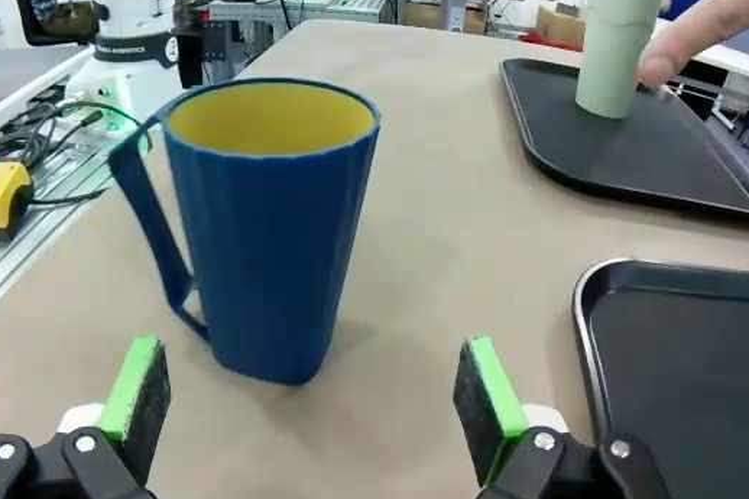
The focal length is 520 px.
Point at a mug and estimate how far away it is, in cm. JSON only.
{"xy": [268, 227], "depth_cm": 17.0}
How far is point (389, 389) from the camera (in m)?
0.224
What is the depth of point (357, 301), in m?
0.276
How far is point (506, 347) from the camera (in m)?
0.245
